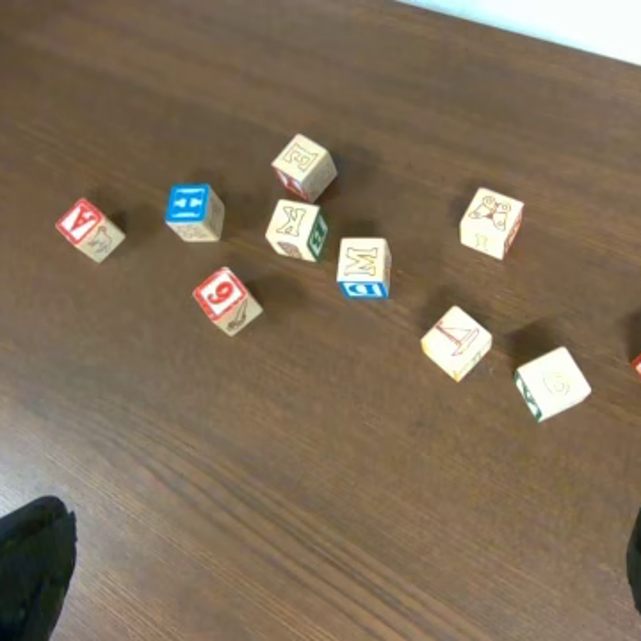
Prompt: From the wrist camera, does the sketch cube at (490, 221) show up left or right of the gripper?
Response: right

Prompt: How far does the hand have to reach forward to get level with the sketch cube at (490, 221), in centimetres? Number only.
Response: 28.7

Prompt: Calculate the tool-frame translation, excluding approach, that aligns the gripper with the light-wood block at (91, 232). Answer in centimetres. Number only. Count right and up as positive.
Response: (-19.2, -4.7)

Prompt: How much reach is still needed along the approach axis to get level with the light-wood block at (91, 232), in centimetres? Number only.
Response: 33.8

